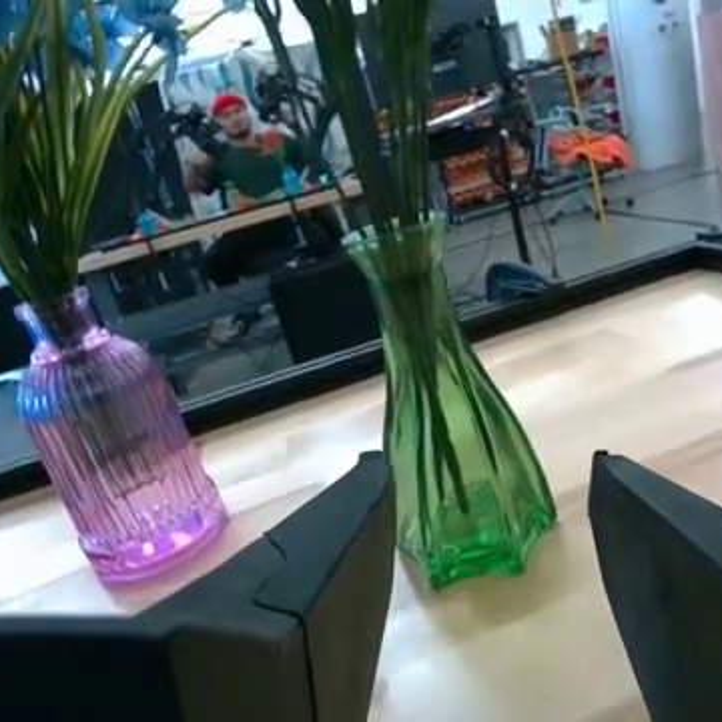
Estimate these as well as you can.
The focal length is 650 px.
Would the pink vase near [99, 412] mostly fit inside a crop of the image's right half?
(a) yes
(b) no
b
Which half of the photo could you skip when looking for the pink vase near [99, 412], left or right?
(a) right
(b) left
a
